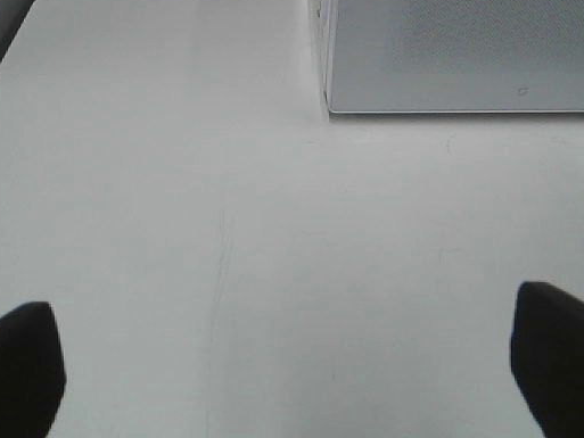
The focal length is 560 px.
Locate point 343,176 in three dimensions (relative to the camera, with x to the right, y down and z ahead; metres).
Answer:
(0.047, -0.039, 0.518)

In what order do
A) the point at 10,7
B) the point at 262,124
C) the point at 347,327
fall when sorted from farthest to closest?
the point at 10,7 → the point at 262,124 → the point at 347,327

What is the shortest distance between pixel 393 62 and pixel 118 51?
33.4cm

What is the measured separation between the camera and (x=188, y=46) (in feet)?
2.171

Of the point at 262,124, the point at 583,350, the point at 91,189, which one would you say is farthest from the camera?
the point at 262,124

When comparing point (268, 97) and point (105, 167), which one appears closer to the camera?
point (105, 167)

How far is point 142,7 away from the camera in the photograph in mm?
722

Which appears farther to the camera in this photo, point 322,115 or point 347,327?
point 322,115

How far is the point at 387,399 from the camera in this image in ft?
1.257

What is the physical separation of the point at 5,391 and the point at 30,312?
16mm

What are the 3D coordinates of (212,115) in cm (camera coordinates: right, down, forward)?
(-8.3, -10.8, 57.8)

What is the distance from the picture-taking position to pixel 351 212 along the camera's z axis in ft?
1.610

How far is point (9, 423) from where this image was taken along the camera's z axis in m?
0.102

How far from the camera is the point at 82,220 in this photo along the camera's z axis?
1.598ft

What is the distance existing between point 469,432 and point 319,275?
0.152 metres

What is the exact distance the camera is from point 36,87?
0.612m

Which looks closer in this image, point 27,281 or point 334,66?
point 27,281

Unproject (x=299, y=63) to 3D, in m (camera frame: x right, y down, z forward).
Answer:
(0.009, -0.179, 0.637)

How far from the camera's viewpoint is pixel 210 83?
613 millimetres

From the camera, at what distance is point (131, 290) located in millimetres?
440

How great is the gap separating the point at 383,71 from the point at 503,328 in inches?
9.88

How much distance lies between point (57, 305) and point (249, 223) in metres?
0.163

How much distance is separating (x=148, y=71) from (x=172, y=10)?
132mm
